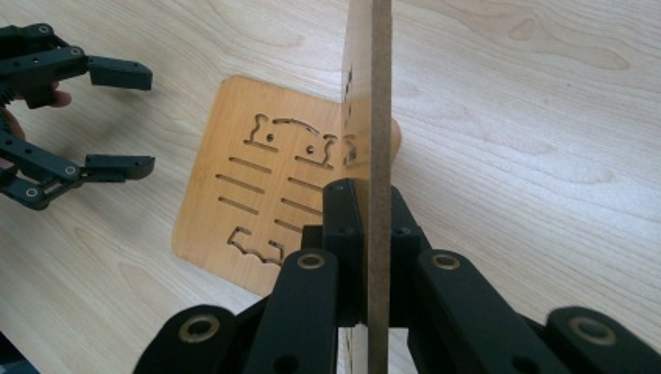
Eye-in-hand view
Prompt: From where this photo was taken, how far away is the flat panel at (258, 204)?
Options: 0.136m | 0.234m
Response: 0.234m

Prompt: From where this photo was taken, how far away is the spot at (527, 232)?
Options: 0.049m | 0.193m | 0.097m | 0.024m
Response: 0.193m

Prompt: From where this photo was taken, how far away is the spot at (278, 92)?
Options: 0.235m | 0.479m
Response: 0.235m

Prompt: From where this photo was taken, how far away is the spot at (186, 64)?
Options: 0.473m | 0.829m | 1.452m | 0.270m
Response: 0.270m

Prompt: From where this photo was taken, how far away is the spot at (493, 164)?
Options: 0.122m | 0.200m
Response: 0.200m

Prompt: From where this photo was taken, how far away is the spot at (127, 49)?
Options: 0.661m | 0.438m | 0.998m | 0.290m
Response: 0.290m

